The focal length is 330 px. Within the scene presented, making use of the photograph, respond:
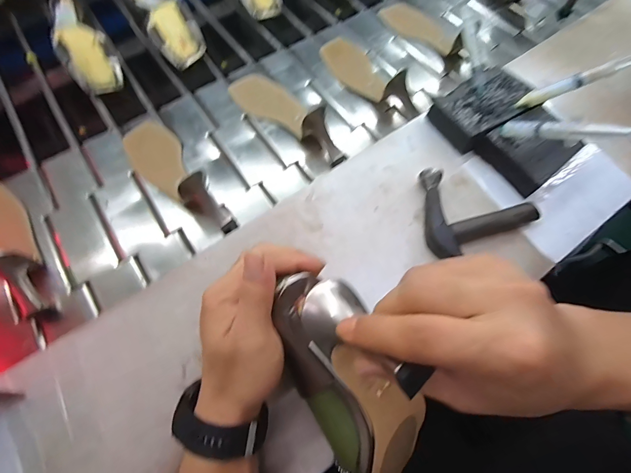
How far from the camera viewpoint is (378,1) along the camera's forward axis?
674 mm

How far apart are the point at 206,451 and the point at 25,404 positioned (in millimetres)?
220

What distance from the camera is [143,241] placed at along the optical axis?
0.440 m

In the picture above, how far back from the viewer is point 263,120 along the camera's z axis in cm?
52.8

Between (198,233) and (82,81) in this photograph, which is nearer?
(198,233)

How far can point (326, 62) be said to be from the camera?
0.580 metres

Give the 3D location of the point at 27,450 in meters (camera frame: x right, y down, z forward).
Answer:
(-0.259, 0.193, 0.295)

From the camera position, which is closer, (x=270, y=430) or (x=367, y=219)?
(x=270, y=430)

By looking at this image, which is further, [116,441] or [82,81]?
[82,81]

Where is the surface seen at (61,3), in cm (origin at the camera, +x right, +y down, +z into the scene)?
(-43.9, -40.2, 56.7)

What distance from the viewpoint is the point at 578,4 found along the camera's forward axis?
25.72 inches

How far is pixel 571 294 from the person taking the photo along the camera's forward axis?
27.99 inches

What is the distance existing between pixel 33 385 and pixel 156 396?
12.3cm

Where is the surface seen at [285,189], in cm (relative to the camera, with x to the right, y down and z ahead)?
(-4.3, -6.8, 47.4)

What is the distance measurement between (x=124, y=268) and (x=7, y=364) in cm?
15.6

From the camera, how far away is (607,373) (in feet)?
0.617

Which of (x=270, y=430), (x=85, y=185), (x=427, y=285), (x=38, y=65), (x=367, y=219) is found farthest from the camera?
(x=38, y=65)

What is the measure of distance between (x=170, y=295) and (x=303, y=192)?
0.195m

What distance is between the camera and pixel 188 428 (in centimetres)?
23.7

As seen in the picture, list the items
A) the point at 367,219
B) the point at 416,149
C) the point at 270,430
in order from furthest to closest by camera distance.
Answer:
the point at 416,149 > the point at 367,219 > the point at 270,430

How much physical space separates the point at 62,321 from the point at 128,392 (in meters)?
0.172

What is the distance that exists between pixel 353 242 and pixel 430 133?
0.194 m

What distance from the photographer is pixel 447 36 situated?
582 millimetres
